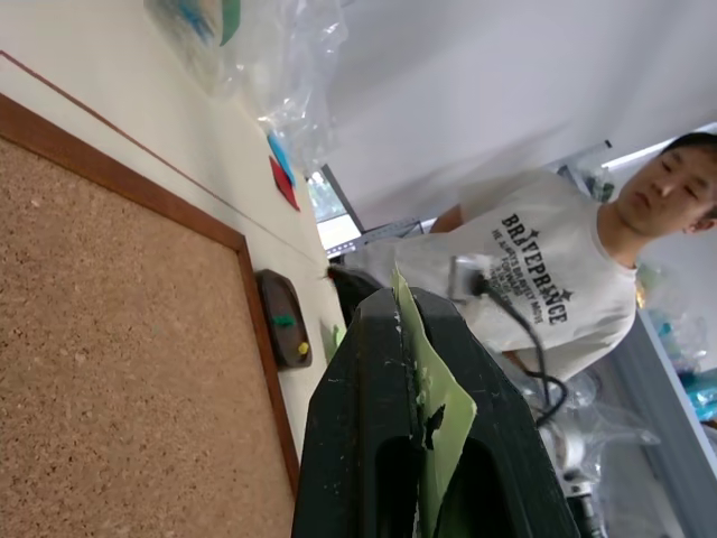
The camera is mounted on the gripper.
Kindly provide the distance between the tray near column 280, row 317 and the note near column 431, row 392. (Unit: centimetres)
32.7 centimetres
Say the depth of the tray near column 280, row 317. (Unit: centimetres)
38.1 centimetres
Which is closer: the note near column 431, row 392, the point at column 511, row 215?
The note near column 431, row 392
Guess how far the point at column 90, row 520 is from the lens. (Unit: centimetres)
14.2 centimetres
Find the distance between the point at column 240, row 325 and the camera. (Unit: centimetres)
29.8 centimetres
Next, the distance between the point at column 132, row 474 and the point at column 90, row 520. (Unit: centimetres)
2.3 centimetres
Determine the distance from the point at column 511, row 215 to the point at column 221, row 520. (Unit: centimetres)
85.3 centimetres
The point at column 221, row 520 vs the point at column 139, row 419: how much deeper into the scene is the first? (Unit: centimetres)
3.2 centimetres
